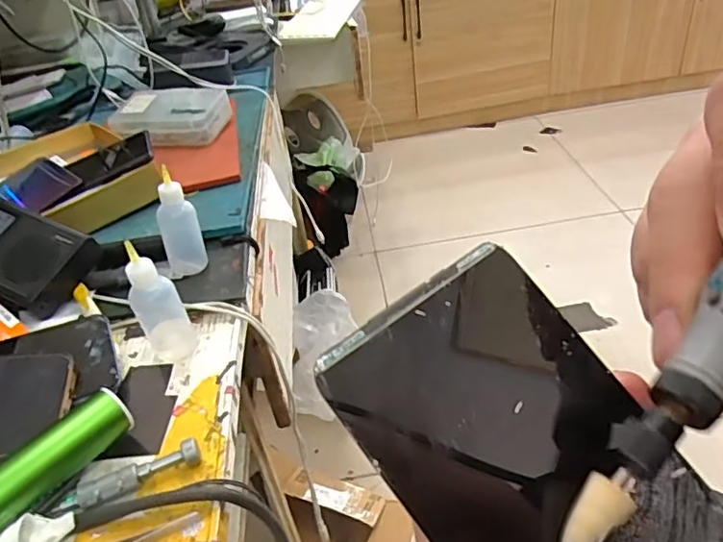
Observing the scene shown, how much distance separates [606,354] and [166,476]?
4.162 feet

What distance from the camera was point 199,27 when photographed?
3.972ft

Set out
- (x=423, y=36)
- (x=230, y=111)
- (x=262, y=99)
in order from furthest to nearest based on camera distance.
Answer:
1. (x=423, y=36)
2. (x=262, y=99)
3. (x=230, y=111)

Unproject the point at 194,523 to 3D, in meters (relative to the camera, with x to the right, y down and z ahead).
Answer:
(-0.100, 0.151, 0.346)

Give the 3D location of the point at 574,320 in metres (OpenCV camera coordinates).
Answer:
(0.590, 0.137, 1.601)

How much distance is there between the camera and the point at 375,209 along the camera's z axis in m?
2.189

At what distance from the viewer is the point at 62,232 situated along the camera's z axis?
523 millimetres

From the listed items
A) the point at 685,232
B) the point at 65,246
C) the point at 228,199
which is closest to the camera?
the point at 685,232

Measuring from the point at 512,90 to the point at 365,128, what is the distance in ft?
2.431

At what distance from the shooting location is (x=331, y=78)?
144.4 cm

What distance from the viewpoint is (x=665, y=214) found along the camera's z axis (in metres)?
0.169

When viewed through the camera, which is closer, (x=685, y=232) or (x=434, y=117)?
(x=685, y=232)

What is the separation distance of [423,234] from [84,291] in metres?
1.606

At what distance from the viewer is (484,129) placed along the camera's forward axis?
2.781 meters

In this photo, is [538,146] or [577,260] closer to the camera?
[577,260]

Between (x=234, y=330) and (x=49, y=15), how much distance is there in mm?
1102

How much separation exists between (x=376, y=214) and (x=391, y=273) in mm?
396

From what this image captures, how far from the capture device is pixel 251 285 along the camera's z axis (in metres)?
0.551

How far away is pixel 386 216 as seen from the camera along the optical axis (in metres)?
2.142

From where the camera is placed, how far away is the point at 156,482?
37.1cm

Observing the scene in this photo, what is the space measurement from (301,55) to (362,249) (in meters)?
0.787

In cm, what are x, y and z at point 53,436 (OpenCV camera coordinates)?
(-19.5, 10.5, 36.6)

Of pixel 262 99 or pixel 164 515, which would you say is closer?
pixel 164 515
